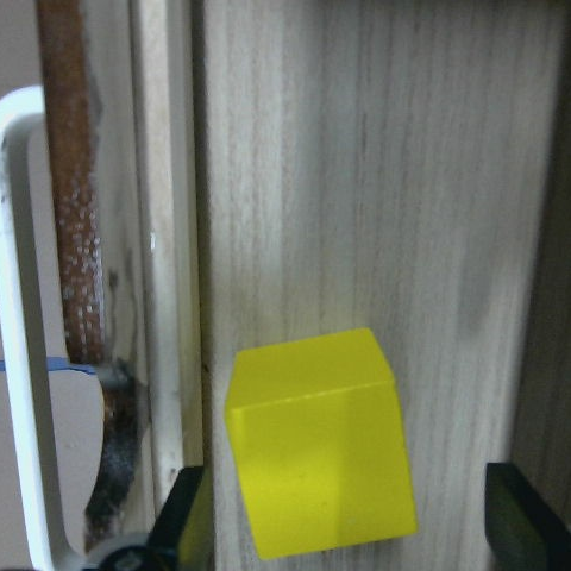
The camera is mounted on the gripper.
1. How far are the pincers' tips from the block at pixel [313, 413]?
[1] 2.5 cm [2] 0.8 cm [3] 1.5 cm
[1] 2.5 cm
